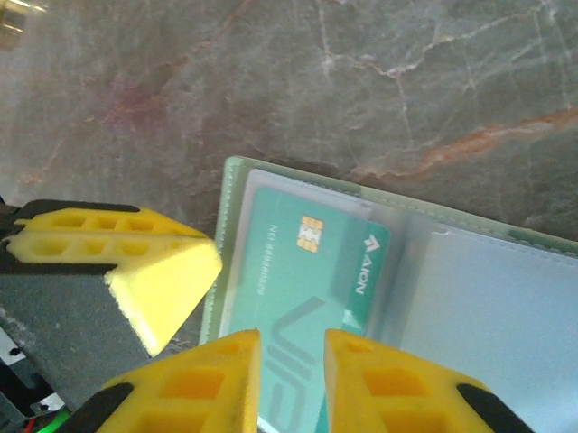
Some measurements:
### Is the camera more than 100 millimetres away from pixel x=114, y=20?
Yes.

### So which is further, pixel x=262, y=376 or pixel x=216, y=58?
Pixel x=216, y=58 lies farther out.

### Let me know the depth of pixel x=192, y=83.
Pixel x=192, y=83 sits about 170 millimetres away.

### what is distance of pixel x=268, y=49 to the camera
Maybe 140 millimetres.

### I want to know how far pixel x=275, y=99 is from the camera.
It's about 138 millimetres away.

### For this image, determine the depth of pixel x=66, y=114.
Estimated at 265 millimetres.

